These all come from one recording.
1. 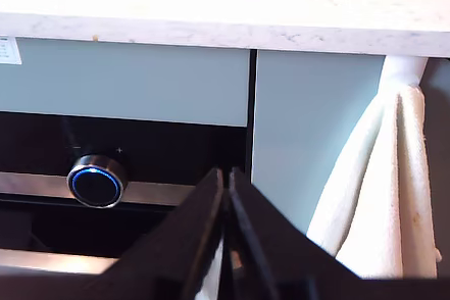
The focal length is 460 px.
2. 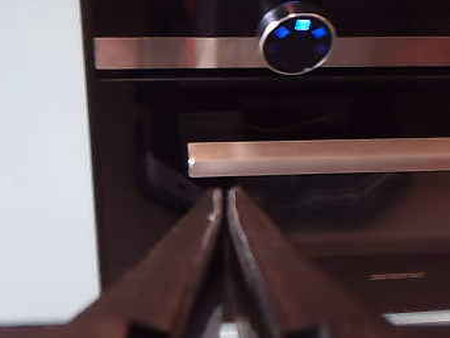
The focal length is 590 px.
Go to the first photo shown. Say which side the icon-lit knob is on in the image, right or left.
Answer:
Left.
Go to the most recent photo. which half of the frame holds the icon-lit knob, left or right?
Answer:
Right.
